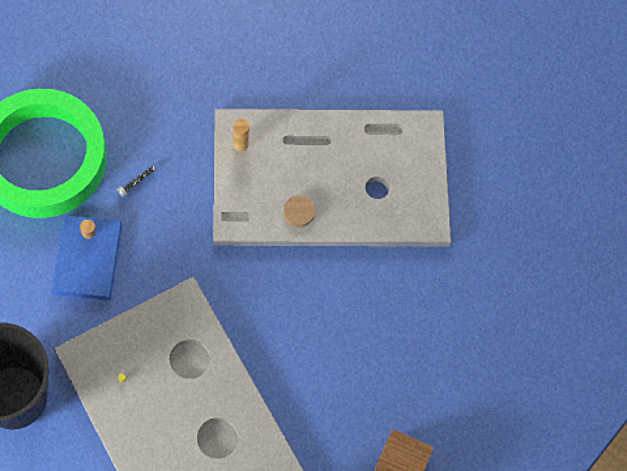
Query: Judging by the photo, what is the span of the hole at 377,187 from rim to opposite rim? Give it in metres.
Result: 0.02 m
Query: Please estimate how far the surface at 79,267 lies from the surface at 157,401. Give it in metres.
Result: 0.12 m
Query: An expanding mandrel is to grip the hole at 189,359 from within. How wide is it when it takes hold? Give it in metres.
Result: 0.03 m
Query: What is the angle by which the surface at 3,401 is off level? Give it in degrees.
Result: 0°
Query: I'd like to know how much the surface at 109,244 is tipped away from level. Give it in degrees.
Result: 1°
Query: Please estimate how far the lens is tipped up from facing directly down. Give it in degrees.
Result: 21°
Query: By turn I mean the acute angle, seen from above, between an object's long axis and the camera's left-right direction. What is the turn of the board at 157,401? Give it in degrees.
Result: 60°
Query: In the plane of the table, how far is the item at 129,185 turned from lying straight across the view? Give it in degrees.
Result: 41°
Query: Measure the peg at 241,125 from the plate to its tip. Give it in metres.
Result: 0.03 m
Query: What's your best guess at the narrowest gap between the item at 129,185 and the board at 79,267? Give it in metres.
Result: 0.02 m
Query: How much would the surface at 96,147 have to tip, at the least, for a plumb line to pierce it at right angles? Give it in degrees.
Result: 2°
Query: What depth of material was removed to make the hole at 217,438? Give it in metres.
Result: 0.01 m
